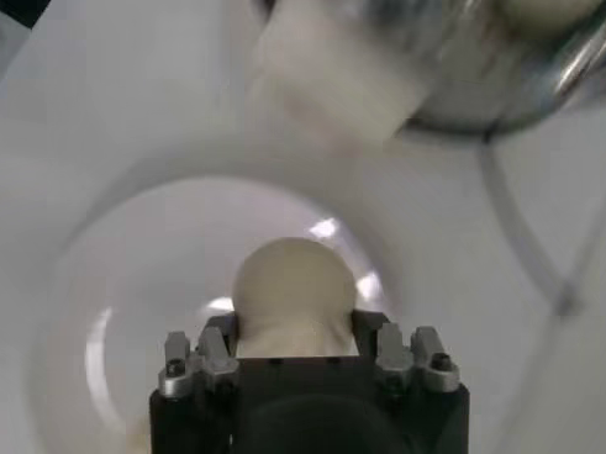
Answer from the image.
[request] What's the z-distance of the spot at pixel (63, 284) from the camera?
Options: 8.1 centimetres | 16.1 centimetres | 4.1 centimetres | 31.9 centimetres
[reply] 31.9 centimetres
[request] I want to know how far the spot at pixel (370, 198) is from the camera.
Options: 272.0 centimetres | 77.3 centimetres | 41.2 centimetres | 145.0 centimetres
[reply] 41.2 centimetres
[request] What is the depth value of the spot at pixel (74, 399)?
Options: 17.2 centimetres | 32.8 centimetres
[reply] 32.8 centimetres
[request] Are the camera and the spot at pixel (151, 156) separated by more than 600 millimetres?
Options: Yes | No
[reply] No
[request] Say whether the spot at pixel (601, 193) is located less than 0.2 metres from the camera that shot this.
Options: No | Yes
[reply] No
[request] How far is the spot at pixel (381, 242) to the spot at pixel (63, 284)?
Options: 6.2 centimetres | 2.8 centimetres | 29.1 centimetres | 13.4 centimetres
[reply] 29.1 centimetres
